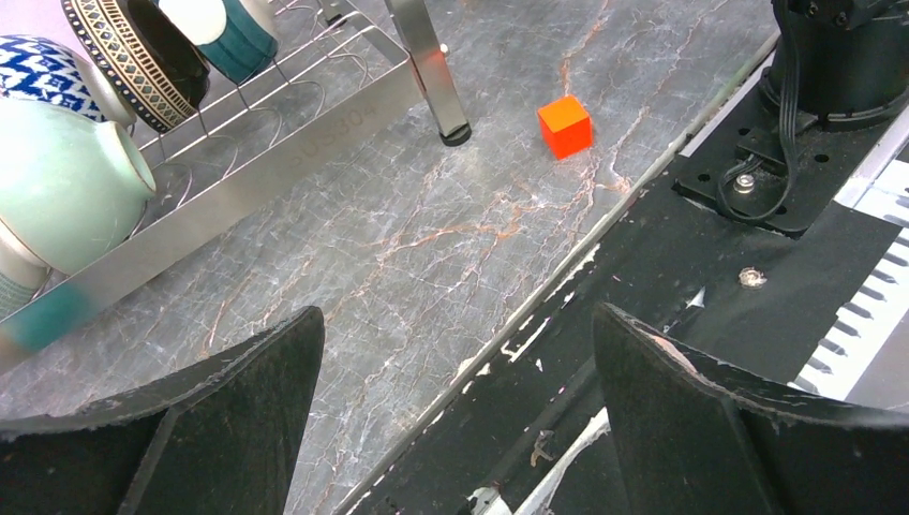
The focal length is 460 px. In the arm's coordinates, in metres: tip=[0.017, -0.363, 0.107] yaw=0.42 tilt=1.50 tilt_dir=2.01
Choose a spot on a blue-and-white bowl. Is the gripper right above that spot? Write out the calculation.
Blue-and-white bowl: at (48, 75)
Spot straight below the gripper: (509, 407)
Error right in the image ≈ -0.299 m
Error up in the image ≈ 0.228 m
Image right, in the arm's axes = (cos(yaw), sin(yaw)) = (cos(0.42), sin(0.42)) = (0.913, 0.408)
Image up, in the arm's axes = (-sin(yaw), cos(yaw)) = (-0.408, 0.913)
Move = error right × image right + error up × image up = -0.299 × (0.913, 0.408) + 0.228 × (-0.408, 0.913) = (-0.366, 0.086) m
New position = tip + move = (0.017, -0.363) + (-0.366, 0.086) = (-0.349, -0.277) m
Distance to move = √((-0.366)² + 0.086²) = 0.376 m
Lined up (within 0.02 m)? 0.376 ≥ 0.02, so no
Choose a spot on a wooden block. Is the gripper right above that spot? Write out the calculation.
Wooden block: at (566, 126)
Spot straight below the gripper: (509, 407)
Error right in the image ≈ 0.051 m
Error up in the image ≈ 0.159 m
Image right, in the arm's axes = (cos(yaw), sin(yaw)) = (cos(0.42), sin(0.42)) = (0.913, 0.408)
Image up, in the arm's axes = (-sin(yaw), cos(yaw)) = (-0.408, 0.913)
Move = error right × image right + error up × image up = 0.051 × (0.913, 0.408) + 0.159 × (-0.408, 0.913) = (-0.018, 0.166) m
New position = tip + move = (0.017, -0.363) + (-0.018, 0.166) = (-0.001, -0.197) m
Distance to move = √((-0.018)² + 0.166²) = 0.167 m
Lined up (within 0.02 m)? 0.167 ≥ 0.02, so no
